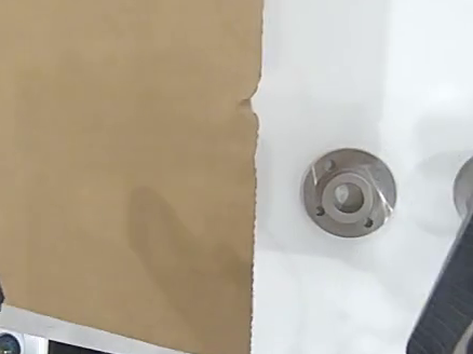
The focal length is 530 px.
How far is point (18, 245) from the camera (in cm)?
21.7
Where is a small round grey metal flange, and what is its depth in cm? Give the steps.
Pixel: (349, 186)
Edge pixels: (301, 192), (395, 192)
Size in the image = 395 - 301 = 94 px
True size ≈ 5.6 cm
Depth = focal length · true size / size in the image = 530 · 5.6 / 94 = 31.6 cm
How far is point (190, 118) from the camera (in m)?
0.182
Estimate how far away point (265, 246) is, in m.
0.352
